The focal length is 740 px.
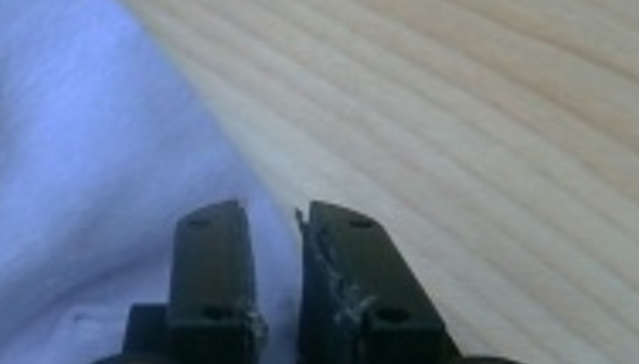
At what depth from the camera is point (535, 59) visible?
16.2cm

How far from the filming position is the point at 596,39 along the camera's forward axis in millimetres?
166

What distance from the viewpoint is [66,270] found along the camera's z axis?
107mm

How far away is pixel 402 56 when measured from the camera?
6.33 inches

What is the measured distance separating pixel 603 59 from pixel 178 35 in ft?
0.288

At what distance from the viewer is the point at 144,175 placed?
0.114 meters

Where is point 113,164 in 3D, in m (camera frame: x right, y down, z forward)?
(-0.033, -0.003, 0.114)

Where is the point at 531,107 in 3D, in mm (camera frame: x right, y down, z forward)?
(41, -14, 156)

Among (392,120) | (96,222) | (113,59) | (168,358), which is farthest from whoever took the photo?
(392,120)

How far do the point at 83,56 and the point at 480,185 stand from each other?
0.255ft

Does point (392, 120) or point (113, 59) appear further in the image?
point (392, 120)

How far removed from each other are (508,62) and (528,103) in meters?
0.011

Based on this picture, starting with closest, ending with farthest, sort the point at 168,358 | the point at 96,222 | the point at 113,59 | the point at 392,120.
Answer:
the point at 168,358
the point at 96,222
the point at 113,59
the point at 392,120

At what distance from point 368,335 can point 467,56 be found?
0.101 meters

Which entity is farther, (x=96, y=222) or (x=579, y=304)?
(x=579, y=304)

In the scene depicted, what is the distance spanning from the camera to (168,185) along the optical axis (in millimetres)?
115

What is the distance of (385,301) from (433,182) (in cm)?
7.1

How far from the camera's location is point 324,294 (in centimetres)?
8.5

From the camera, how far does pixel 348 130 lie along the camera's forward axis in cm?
15.0

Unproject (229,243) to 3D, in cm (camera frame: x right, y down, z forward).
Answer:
(-1.1, 0.7, 8.8)

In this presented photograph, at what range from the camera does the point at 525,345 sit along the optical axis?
13.1 cm

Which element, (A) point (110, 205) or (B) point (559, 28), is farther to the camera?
(B) point (559, 28)

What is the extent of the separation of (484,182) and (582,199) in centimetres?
1.8
